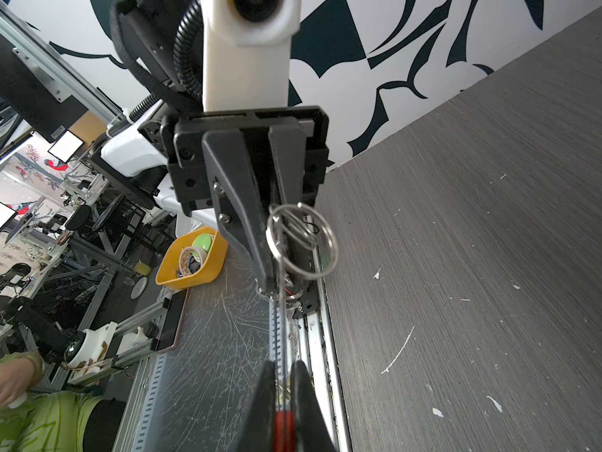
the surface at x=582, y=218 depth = 34.9cm.
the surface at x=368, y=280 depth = 45.6cm.
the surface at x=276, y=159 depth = 12.8cm.
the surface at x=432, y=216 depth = 45.8cm.
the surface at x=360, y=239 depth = 51.3cm.
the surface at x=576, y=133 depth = 41.1cm.
